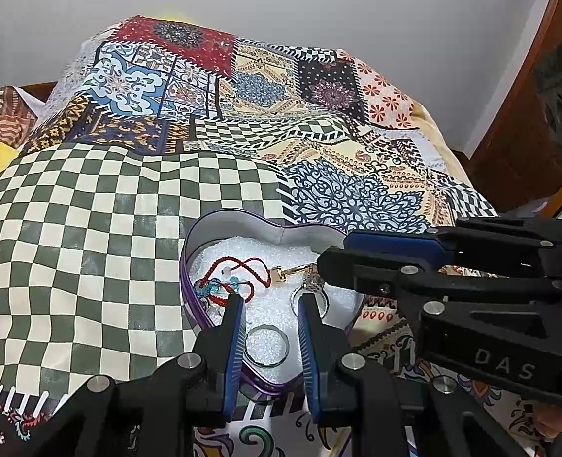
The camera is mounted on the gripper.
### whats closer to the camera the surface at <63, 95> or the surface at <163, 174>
the surface at <163, 174>

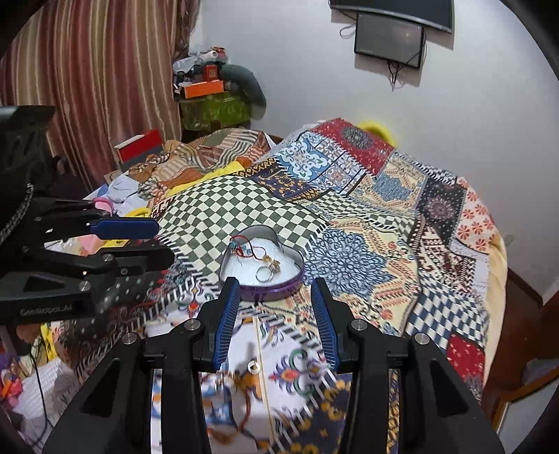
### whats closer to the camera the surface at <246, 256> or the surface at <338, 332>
the surface at <338, 332>

